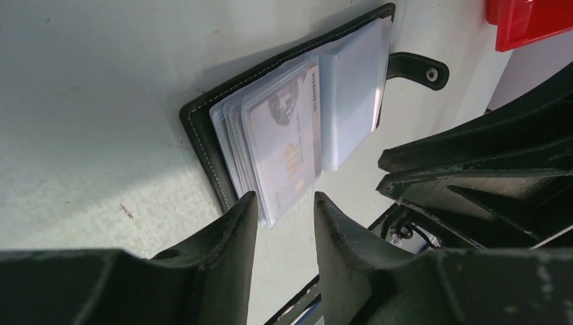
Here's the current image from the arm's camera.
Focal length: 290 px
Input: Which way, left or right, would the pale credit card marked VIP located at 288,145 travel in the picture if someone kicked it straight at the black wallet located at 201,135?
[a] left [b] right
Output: [a] left
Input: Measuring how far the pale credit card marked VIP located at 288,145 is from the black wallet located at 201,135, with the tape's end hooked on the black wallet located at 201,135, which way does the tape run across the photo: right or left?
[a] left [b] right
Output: [b] right
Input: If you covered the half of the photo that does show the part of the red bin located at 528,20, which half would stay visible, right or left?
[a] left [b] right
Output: [a] left
